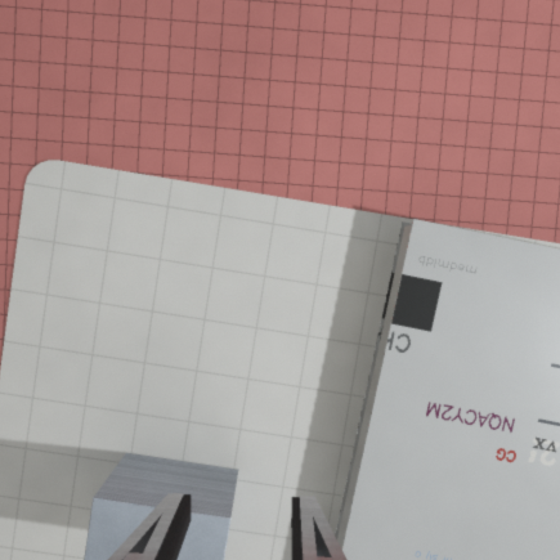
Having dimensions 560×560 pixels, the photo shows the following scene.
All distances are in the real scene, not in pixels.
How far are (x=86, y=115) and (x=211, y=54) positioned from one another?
6.6 centimetres

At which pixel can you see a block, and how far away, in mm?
(140, 496), 226 mm

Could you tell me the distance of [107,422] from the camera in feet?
0.88

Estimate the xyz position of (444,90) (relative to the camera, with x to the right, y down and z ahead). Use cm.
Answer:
(7.9, -9.1, 26.3)

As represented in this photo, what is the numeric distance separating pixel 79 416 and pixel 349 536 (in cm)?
14.1

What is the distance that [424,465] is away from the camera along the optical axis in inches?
9.73

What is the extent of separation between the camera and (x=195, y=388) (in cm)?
26.7

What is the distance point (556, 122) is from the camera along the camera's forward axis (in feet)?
0.87

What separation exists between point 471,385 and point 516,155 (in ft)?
0.37

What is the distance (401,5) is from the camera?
0.26 m

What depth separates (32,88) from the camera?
0.26 m

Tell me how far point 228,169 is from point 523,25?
6.20 inches

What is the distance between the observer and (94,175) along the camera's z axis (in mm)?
261

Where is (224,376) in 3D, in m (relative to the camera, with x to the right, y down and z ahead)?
(-0.027, 0.048, 0.267)

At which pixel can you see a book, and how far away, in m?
(502, 448), 0.247 m

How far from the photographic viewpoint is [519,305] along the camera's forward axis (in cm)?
24.4
